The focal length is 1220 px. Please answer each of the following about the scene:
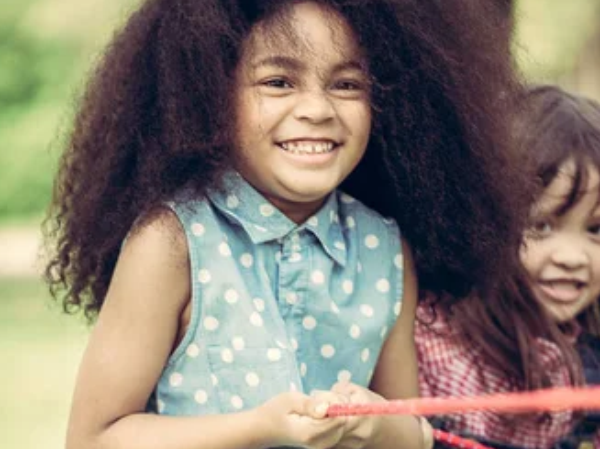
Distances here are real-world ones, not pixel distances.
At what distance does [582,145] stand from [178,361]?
3.15 ft

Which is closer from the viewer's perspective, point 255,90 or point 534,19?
point 255,90

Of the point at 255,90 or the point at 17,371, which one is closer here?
the point at 255,90

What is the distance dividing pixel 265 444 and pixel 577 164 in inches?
36.9

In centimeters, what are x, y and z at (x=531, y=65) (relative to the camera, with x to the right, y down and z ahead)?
(50, -34, 262)

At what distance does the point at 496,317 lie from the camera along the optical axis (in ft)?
7.52

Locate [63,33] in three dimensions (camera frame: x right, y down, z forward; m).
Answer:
(-3.15, -2.54, 16.30)

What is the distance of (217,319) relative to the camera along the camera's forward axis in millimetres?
1807

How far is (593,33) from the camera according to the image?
1372 cm

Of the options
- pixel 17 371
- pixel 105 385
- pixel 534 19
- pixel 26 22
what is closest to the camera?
pixel 105 385

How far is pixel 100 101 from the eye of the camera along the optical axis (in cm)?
200

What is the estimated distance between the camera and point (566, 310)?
2378mm

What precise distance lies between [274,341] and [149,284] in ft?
0.68

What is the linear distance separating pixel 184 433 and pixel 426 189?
59cm

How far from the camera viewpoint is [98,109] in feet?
6.55

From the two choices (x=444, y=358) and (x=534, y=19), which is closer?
(x=444, y=358)

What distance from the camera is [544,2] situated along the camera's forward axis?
12.5m

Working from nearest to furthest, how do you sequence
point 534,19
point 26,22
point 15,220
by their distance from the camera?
point 534,19 < point 26,22 < point 15,220

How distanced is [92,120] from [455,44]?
61 centimetres

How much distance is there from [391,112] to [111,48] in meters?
0.48

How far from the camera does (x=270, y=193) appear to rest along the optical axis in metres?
1.92

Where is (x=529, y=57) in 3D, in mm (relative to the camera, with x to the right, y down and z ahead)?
(461, -335, 2458)

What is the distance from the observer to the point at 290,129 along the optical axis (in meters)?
1.86
